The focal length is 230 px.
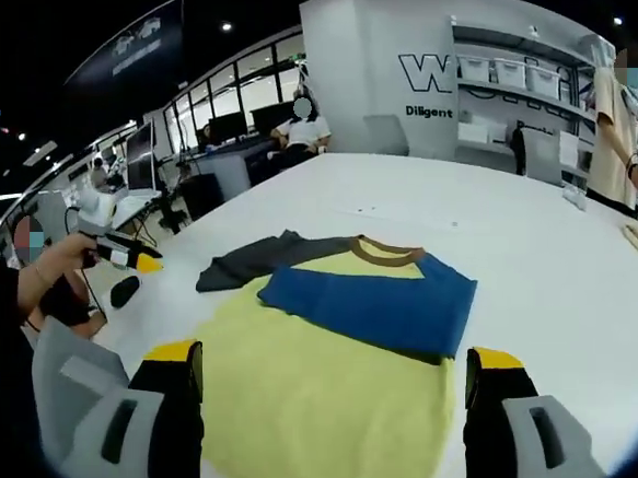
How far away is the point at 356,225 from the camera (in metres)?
0.495

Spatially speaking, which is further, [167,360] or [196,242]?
[196,242]

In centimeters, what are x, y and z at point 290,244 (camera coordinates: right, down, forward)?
(-5.7, 1.1, 46.2)

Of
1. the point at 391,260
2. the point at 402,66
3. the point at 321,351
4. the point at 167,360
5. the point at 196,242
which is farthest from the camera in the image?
the point at 402,66

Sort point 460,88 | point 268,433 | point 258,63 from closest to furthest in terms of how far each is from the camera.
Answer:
1. point 268,433
2. point 460,88
3. point 258,63

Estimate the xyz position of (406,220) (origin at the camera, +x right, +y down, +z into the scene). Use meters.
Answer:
(0.193, -0.042, 0.484)

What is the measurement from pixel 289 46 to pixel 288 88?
755 millimetres

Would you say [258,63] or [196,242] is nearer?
[196,242]

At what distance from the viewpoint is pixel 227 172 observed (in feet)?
7.161

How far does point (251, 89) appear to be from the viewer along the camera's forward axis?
340.2 cm

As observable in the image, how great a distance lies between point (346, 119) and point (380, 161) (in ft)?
5.694

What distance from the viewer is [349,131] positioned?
7.849ft

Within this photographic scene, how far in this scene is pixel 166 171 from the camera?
389.5 cm

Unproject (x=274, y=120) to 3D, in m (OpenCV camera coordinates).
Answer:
(-0.729, -1.883, 3.290)

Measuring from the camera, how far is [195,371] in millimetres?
79

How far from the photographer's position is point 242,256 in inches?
17.75

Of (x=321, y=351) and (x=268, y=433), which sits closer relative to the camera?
(x=268, y=433)

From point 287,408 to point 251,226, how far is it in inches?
17.60

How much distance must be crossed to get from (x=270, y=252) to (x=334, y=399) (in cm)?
30.7

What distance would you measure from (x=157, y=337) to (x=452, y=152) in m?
2.745

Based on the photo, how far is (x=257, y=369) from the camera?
241 mm

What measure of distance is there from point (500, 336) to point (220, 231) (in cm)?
63.5

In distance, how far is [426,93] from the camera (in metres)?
1.944
